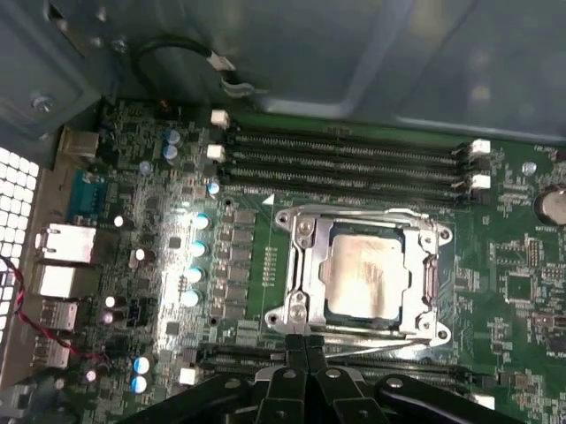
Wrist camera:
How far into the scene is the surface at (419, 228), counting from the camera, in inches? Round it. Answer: Around 8 in.
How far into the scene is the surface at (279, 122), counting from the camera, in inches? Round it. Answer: Around 8 in.
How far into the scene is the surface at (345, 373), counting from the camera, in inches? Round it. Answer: Around 4 in.
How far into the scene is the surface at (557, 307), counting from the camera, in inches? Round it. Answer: Around 8 in.
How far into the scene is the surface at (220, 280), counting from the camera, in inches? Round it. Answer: Around 8 in.
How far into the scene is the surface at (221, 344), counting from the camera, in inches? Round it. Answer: Around 7 in.
